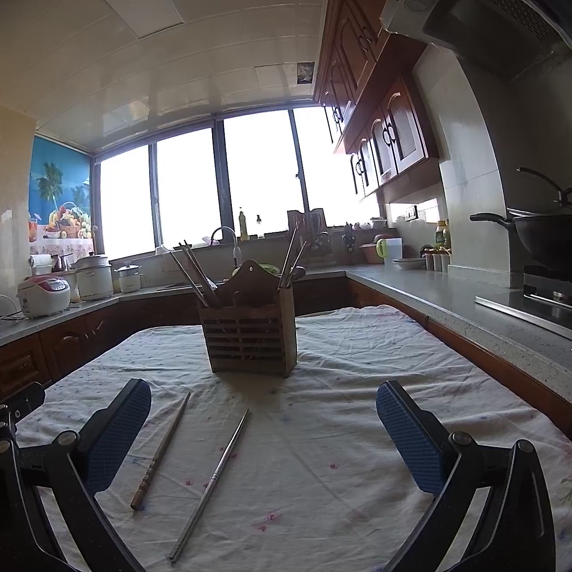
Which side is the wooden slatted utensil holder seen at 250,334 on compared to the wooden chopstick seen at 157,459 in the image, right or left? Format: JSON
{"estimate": "right"}

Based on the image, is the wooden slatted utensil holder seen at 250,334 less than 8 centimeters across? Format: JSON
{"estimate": false}

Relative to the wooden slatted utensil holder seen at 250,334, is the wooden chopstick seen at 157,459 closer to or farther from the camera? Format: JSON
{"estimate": "closer"}

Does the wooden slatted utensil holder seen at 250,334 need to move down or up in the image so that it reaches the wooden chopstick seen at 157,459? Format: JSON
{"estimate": "down"}

